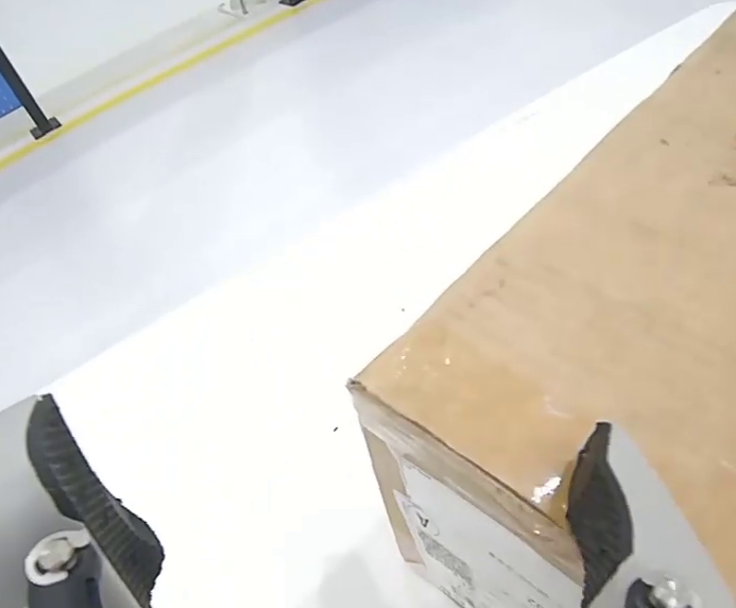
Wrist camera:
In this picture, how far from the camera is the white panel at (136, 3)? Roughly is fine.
246 cm from the camera.
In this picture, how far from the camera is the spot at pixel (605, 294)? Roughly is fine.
15 cm from the camera.
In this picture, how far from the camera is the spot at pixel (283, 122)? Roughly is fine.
204 cm from the camera.
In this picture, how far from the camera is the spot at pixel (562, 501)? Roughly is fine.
11 cm from the camera.
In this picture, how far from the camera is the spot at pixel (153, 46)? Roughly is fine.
258 cm from the camera.
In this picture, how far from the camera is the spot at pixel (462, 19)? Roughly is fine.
238 cm from the camera.
